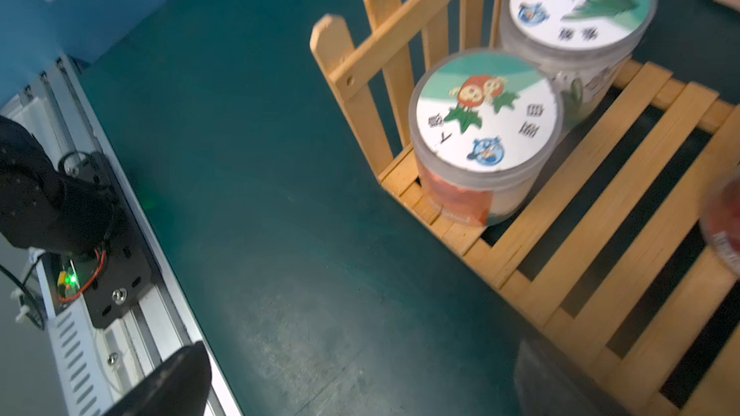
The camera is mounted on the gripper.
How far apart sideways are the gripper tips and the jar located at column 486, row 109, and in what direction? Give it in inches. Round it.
3 inches to the right
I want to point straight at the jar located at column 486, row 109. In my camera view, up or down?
up
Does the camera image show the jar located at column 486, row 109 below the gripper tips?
no
